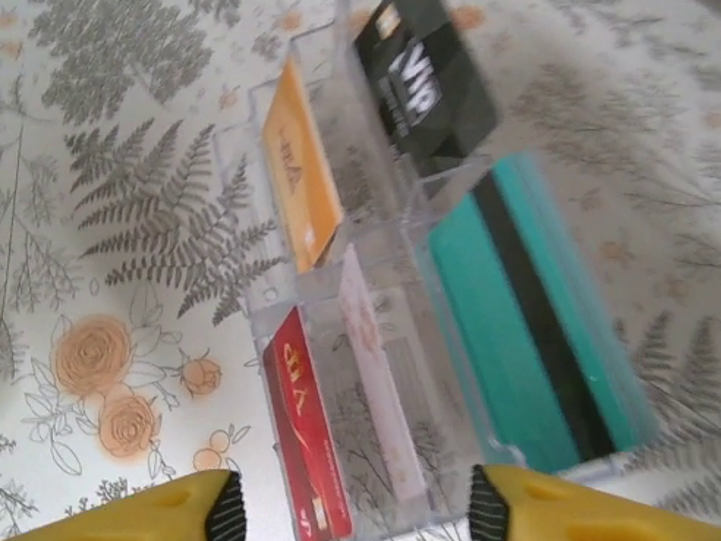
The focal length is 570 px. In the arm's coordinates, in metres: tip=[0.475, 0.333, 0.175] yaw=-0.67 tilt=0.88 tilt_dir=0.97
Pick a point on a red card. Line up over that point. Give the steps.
Red card: pixel (318, 496)
Going straight down, the gripper lands at: (387, 522)
Gap right in the picture: about -0.024 m
Gap up in the picture: about 0.009 m
Picture right, in the arm's axes = (cos(yaw), sin(yaw)) = (cos(-0.67), sin(-0.67)) = (0.784, -0.621)
Picture up, in the arm's axes = (-sin(yaw), cos(yaw)) = (0.621, 0.784)
Move = gap right * picture right + gap up * picture up = -0.024 * (0.784, -0.621) + 0.009 * (0.621, 0.784) = (-0.013, 0.022) m
Goal = tip + move = (0.475, 0.333) + (-0.013, 0.022) = (0.462, 0.355) m
Length of the move = sqrt((-0.013)^2 + 0.022^2) = 0.026 m
Lined up to begin with (within 0.02 m)? 0.026 >= 0.02, so no
